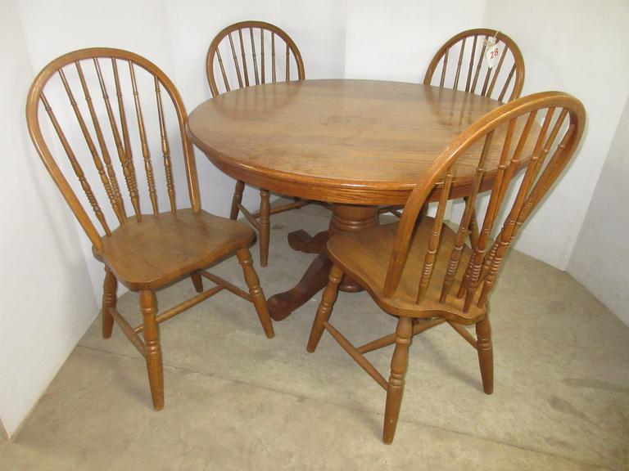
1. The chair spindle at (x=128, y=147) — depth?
~6.3 ft
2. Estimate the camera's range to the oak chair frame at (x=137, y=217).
~6.5 ft
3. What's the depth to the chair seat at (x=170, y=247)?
~6.1 ft
